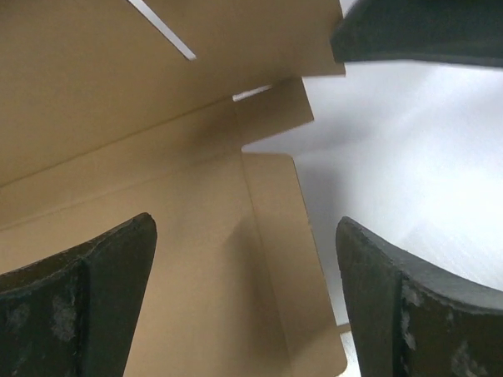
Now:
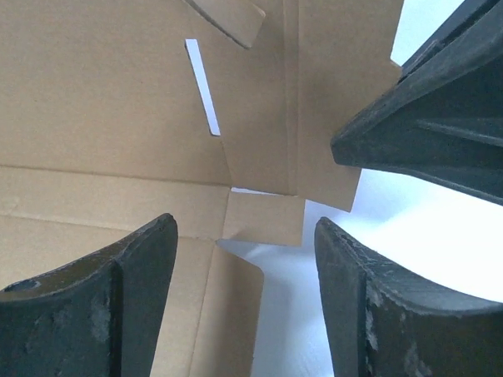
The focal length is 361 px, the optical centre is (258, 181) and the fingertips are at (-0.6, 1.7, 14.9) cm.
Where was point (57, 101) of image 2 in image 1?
[48, 98]
